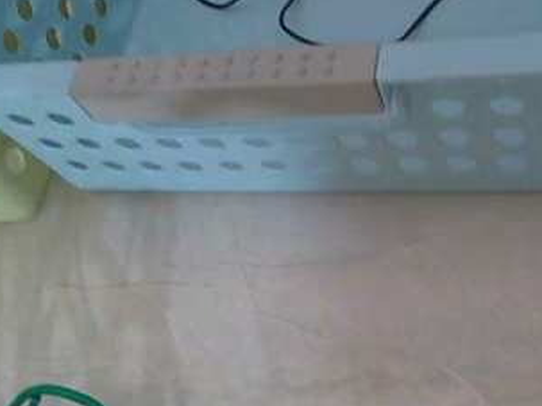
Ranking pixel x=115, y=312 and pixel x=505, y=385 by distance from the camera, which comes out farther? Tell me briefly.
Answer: That's pixel x=115, y=312.
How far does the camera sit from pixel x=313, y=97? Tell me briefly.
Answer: Maybe 16.2 cm.
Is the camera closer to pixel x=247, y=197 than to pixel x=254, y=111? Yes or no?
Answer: no
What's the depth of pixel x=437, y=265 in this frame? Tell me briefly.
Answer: It's 21.6 cm away.
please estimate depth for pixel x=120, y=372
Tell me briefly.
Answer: Estimated at 23.7 cm.
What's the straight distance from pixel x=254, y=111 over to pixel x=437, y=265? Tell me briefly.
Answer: Looks like 8.2 cm.
